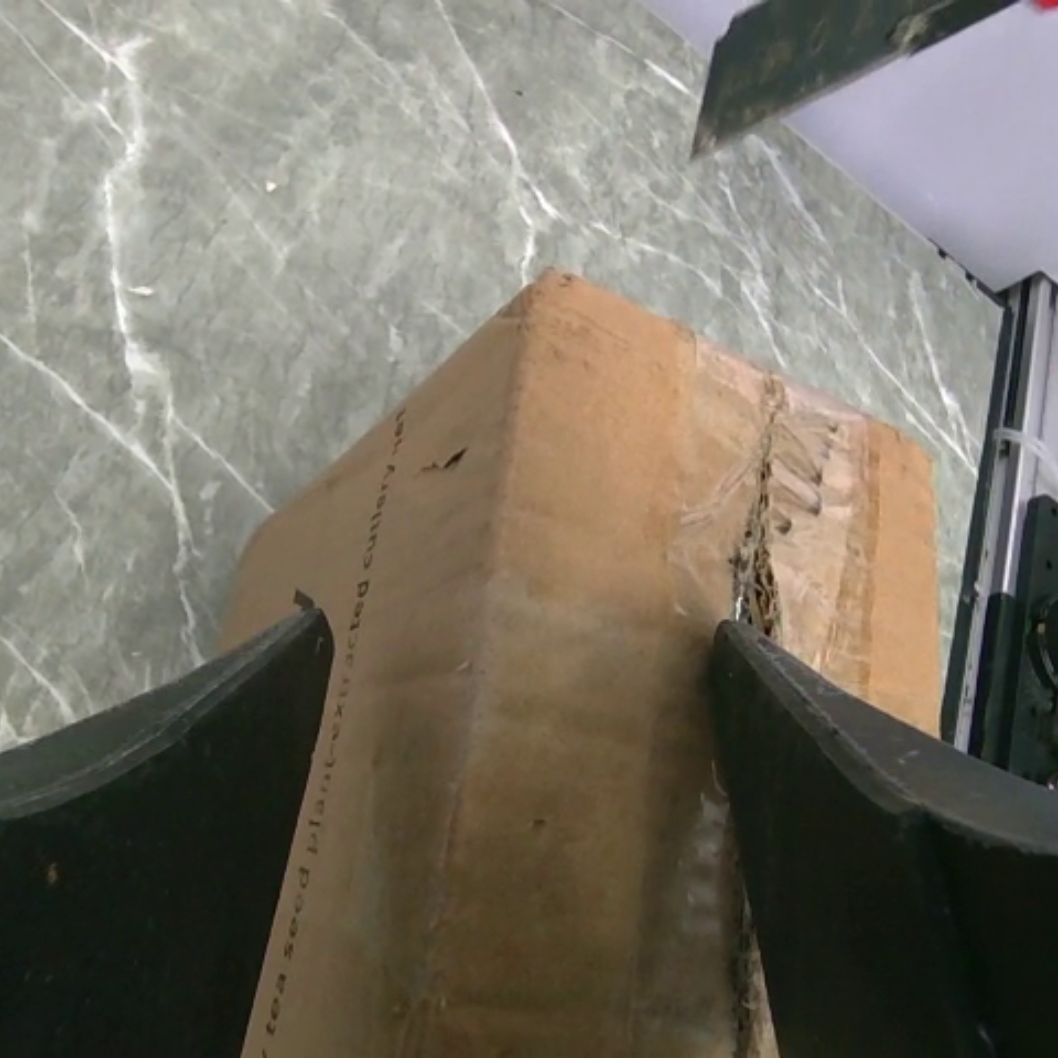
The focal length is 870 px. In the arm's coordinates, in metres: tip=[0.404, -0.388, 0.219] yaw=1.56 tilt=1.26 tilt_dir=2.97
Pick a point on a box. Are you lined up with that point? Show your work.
Box: pixel (525, 552)
Going straight down, the gripper lands at: (516, 636)
Offset right in the image ≈ -0.007 m
Offset up in the image ≈ 0.009 m
Image right, in the arm's axes = (cos(yaw), sin(yaw)) = (cos(1.56), sin(1.56)) = (0.011, 1.000)
Image up, in the arm's axes = (-sin(yaw), cos(yaw)) = (-1.000, 0.011)
Move = offset right × image right + offset up × image up = -0.007 × (0.011, 1.000) + 0.009 × (-1.000, 0.011) = (-0.009, -0.007) m
Target = tip + move = (0.404, -0.388) + (-0.009, -0.007) = (0.395, -0.395) m
Distance to move = √((-0.009)² + (-0.007)²) = 0.011 m
Lined up (within 0.02 m)? 0.011 < 0.02, so yes
